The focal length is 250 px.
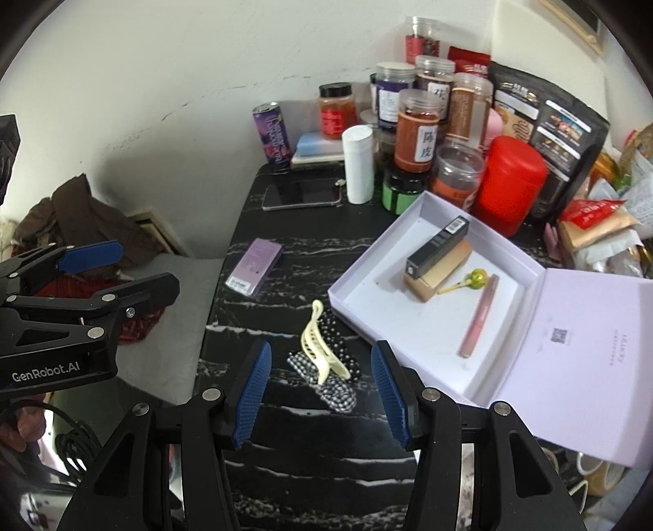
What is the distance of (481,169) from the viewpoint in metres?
0.28

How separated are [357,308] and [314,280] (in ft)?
0.24

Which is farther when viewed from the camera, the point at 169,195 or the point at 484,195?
the point at 169,195

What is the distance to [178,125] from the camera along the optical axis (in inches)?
17.20

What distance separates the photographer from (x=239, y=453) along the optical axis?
0.793 feet

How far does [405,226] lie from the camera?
1.147 feet

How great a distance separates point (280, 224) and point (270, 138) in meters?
0.19

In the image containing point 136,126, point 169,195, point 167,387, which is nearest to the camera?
point 136,126

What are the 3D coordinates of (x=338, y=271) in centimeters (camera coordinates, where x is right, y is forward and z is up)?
(2.3, 35.5, 1.1)

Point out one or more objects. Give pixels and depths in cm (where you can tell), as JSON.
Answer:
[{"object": "small green lollipop", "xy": [476, 279], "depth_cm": 29.2}, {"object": "black slim carton", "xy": [439, 247], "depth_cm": 27.2}, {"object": "tan carton", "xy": [441, 270], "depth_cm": 28.6}, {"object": "black-and-white checked hair tie", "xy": [335, 388]}, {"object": "purple can", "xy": [272, 133], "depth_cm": 42.4}, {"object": "white cylinder bottle", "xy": [358, 163], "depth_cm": 34.4}]

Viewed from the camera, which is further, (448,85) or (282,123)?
(282,123)

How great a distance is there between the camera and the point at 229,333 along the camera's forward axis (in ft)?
1.07

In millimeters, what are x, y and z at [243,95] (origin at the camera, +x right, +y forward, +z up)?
(-156, 390, 368)

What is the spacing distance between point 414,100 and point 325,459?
44.7cm

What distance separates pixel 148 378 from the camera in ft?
1.89

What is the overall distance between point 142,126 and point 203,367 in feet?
1.93

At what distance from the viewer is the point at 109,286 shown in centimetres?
57.7

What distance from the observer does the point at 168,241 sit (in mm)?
805
